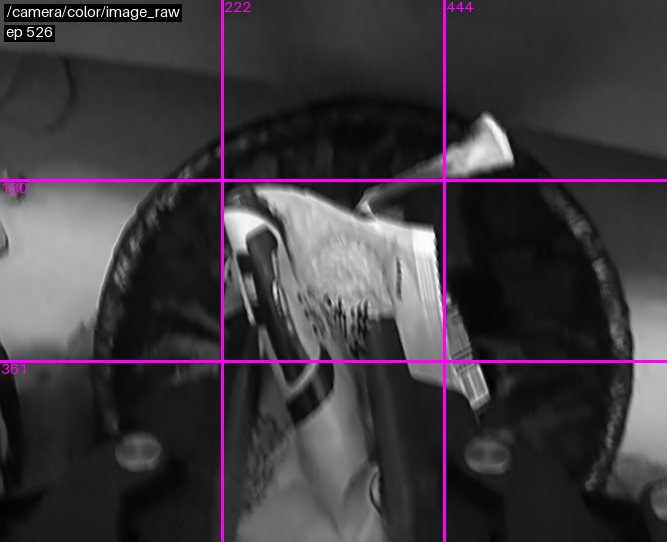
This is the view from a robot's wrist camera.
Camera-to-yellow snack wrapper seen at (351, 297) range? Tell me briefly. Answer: Its depth is about 4.6 inches.
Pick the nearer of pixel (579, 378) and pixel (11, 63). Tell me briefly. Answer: Pixel (579, 378), by the look of it.
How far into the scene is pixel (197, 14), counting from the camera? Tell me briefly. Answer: 9.6 inches or so.
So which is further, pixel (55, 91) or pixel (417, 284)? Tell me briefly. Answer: The more distant is pixel (55, 91).
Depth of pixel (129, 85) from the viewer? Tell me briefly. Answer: Close to 22.9 inches.
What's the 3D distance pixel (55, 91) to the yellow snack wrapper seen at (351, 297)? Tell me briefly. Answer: They're about 23.3 inches apart.
